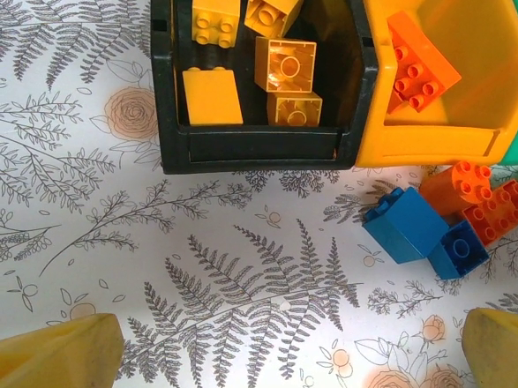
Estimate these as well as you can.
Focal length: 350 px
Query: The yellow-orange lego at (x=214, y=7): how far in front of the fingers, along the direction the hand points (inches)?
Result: About 7.5 inches along the axis.
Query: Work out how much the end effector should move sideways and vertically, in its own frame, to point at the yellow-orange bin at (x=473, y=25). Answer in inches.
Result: The sideways and vertical offset from the gripper's axis to the yellow-orange bin at (x=473, y=25) is 5.6 inches to the right and 3.1 inches up.
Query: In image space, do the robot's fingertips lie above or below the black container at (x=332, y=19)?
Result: The robot's fingertips appear below the black container at (x=332, y=19) in the image.
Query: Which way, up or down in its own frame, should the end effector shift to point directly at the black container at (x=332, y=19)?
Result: In the gripper frame, pointing straight at the black container at (x=332, y=19) requires the gripper to move up.
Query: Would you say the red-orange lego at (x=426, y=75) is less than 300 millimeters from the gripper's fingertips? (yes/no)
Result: Yes.
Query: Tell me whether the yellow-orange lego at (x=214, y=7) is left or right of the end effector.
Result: Confirmed: left.
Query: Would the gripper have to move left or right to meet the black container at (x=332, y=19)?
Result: It's right for the black container at (x=332, y=19).
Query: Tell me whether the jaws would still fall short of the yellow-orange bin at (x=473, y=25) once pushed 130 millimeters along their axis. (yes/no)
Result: Yes.
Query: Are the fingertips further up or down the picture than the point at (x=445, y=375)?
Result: The fingertips are further up in the picture.
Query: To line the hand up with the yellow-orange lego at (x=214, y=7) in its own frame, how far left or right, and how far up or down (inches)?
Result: Go 2.0 inches to the left and 3.5 inches up.
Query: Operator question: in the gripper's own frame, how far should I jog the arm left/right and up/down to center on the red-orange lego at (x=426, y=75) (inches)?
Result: The in-plane displacement from the gripper axis to the red-orange lego at (x=426, y=75) amounts to 3.7 inches to the right and 1.9 inches up.
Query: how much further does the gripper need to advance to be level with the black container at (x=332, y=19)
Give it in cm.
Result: Something like 18.4 centimeters.
